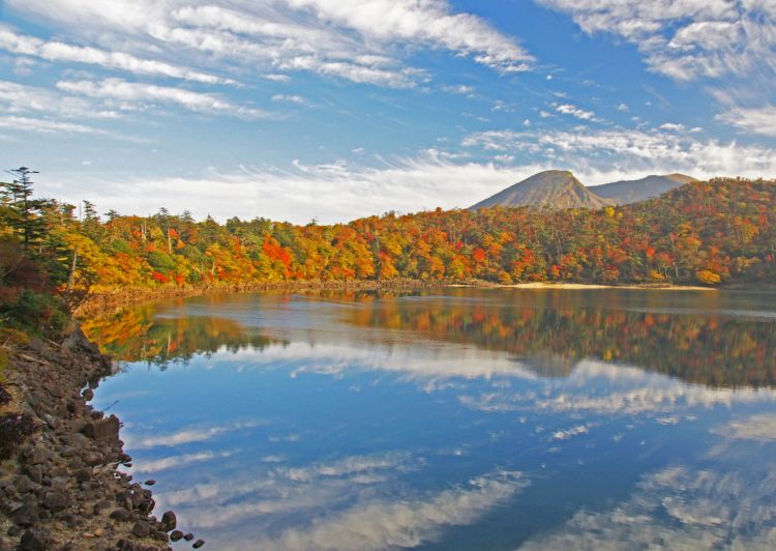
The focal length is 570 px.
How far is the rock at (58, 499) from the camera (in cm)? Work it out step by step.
Edge pixels: (42, 500), (71, 500)
Actual size: about 36.4 cm
Apparent size = 71 - 42 = 29 px
Depth = focal length * actual size / apparent size = 570 * 36.4 / 29 = 715.4 cm
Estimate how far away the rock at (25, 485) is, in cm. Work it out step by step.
Edge pixels: (14, 485), (40, 485)
Actual size: about 34.2 cm
Apparent size = 40 - 14 = 26 px
Depth = focal length * actual size / apparent size = 570 * 34.2 / 26 = 749.8 cm
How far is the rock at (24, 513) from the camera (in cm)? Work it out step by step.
Edge pixels: (14, 514), (39, 514)
Actual size: about 29.1 cm
Apparent size = 39 - 14 = 25 px
Depth = focal length * actual size / apparent size = 570 * 29.1 / 25 = 663.5 cm
